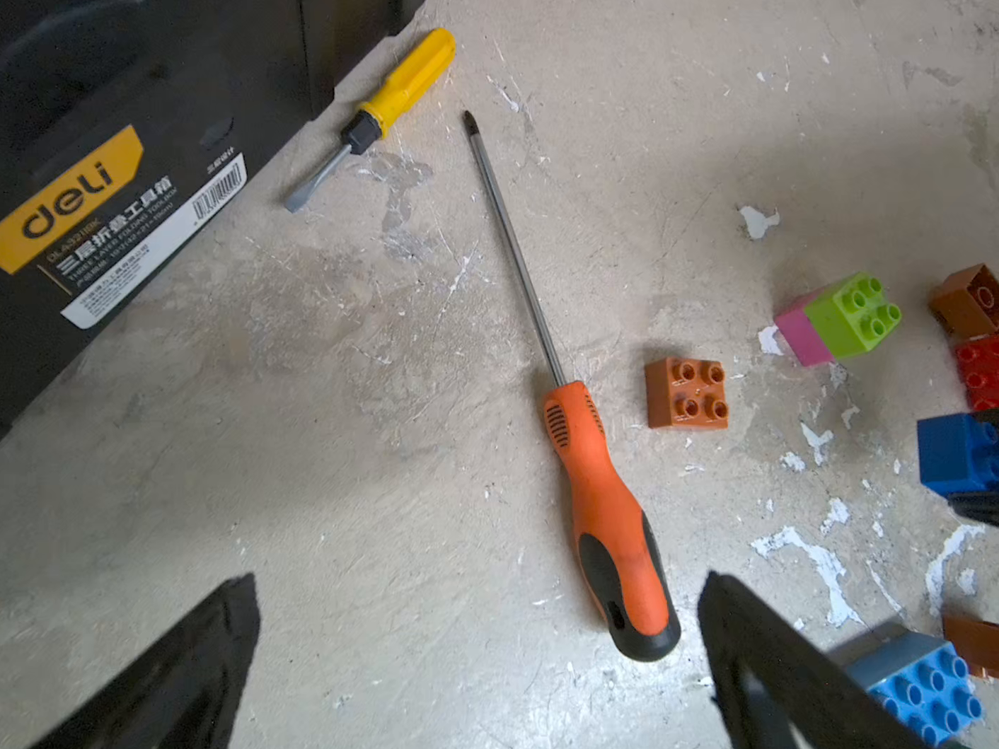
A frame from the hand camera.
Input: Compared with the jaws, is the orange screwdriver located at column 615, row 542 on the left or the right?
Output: Right
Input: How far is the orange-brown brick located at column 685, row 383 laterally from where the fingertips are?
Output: Right by 3.9 inches
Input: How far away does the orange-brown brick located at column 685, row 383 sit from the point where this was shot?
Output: Around 9.2 inches
